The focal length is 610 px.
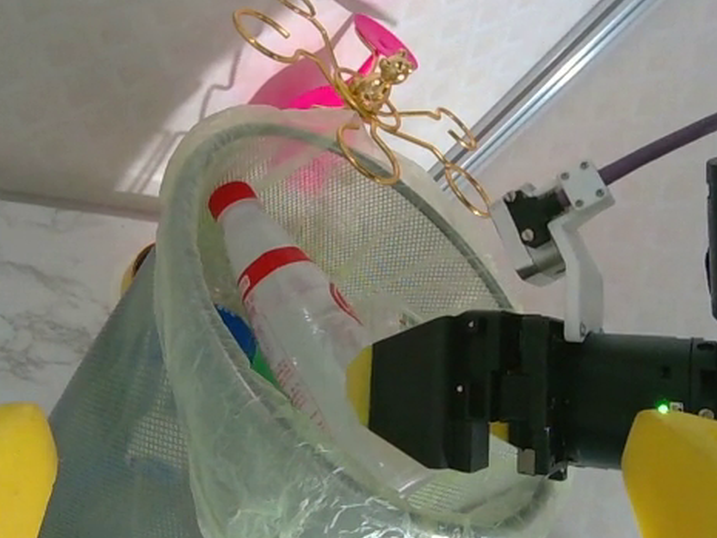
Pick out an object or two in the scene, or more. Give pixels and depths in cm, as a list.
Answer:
- bin (188, 346): 24.3 cm

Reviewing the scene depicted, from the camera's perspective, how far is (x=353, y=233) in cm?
45.5

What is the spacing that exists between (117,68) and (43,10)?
8.0cm

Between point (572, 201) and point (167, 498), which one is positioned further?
point (167, 498)

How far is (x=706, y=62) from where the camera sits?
67.5cm

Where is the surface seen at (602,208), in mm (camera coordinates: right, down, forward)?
(102, -25, 257)

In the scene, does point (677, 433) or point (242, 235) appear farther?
point (242, 235)

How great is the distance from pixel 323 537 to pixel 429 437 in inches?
2.26

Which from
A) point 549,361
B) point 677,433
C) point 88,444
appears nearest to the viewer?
point 677,433

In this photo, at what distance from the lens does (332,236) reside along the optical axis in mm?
456

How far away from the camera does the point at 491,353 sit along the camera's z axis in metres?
0.246

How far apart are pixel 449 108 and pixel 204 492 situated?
62.2 cm

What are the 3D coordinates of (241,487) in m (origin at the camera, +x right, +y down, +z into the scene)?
(-0.047, 0.087, 0.241)

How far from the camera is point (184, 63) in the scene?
1.772ft

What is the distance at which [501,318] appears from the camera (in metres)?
0.245

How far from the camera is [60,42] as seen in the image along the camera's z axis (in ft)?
1.543

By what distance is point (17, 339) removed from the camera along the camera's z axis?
477 millimetres

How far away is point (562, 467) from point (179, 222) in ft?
0.621
